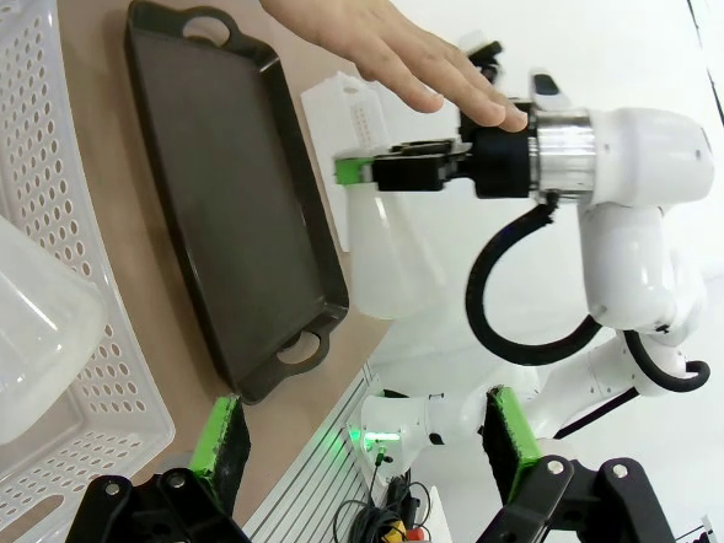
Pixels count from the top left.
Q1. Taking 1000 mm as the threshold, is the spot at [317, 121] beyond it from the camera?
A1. No

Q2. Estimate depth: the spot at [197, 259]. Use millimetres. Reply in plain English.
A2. It's 385 mm away.

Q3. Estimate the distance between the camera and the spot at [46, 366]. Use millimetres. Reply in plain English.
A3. The spot at [46, 366] sits about 150 mm away.

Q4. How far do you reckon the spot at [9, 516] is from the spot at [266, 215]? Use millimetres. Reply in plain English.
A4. ~415 mm

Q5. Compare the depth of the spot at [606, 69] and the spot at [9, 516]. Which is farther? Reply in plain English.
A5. The spot at [606, 69].

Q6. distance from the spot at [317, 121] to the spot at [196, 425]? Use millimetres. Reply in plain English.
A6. About 497 mm.

